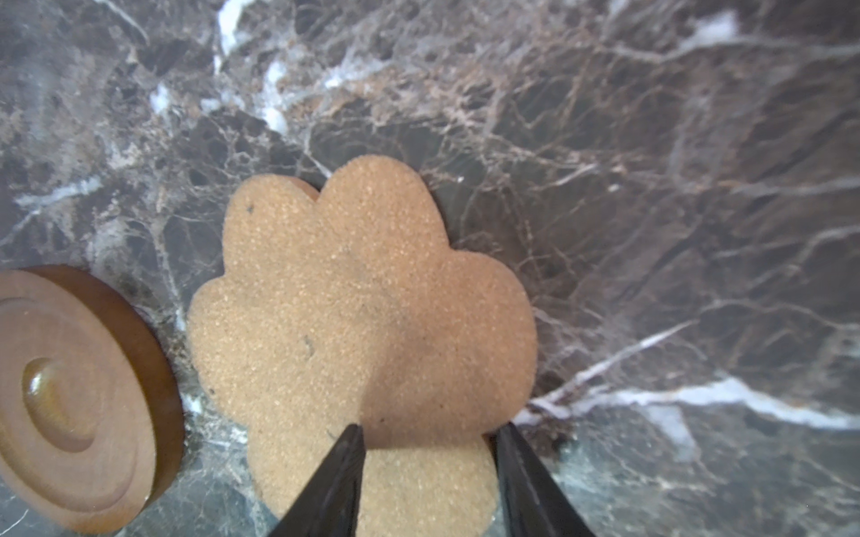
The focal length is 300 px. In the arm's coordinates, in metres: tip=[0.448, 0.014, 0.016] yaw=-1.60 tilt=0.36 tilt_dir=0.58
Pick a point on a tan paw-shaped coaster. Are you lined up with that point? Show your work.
Tan paw-shaped coaster: at (354, 316)
Spot straight below the gripper: (424, 441)
Error right in the image ≈ -0.022 m
Error up in the image ≈ 0.036 m
Image right, in the arm's axes = (cos(yaw), sin(yaw)) = (cos(-1.60), sin(-1.60)) = (-0.029, -1.000)
Image up, in the arm's axes = (-sin(yaw), cos(yaw)) = (1.000, -0.029)
Move = error right × image right + error up × image up = -0.022 × (-0.029, -1.000) + 0.036 × (1.000, -0.029) = (0.037, 0.021) m
New position = tip + move = (0.448, 0.014) + (0.037, 0.021) = (0.485, 0.035) m
Length of the move = √(0.037² + 0.021²) = 0.043 m
Lined up (within 0.02 m)? 0.043 ≥ 0.02, so no
